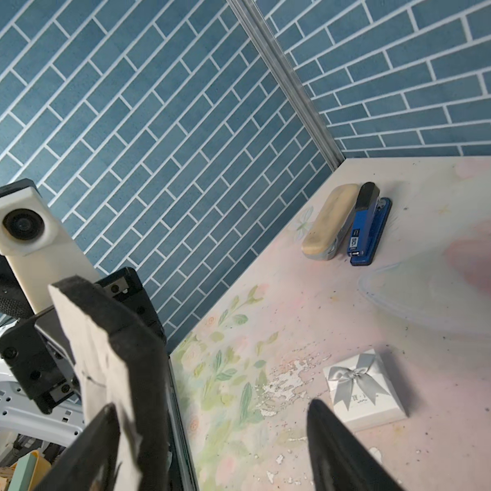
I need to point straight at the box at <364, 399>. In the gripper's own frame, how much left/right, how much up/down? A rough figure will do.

Right: 19 centimeters; down: 21 centimeters.

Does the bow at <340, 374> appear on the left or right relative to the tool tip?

Right.

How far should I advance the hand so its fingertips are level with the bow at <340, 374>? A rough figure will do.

20 centimeters.

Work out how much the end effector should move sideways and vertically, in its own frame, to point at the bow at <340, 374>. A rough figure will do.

Right: 17 centimeters; down: 21 centimeters.

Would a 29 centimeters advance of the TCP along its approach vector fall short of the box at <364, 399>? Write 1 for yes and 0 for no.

0

